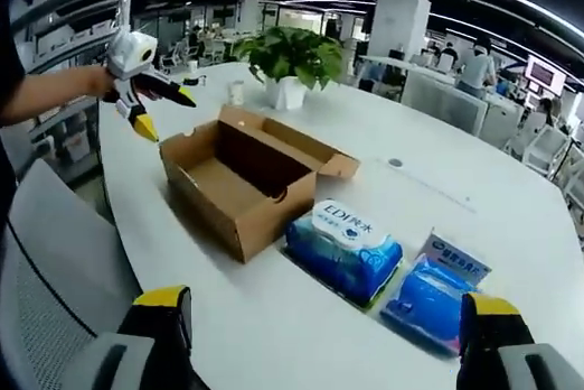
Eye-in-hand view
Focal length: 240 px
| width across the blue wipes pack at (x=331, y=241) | 14.1 cm |
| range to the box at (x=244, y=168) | 46.8 cm |
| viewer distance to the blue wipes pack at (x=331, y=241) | 28.7 cm |
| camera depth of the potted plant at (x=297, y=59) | 67.7 cm |
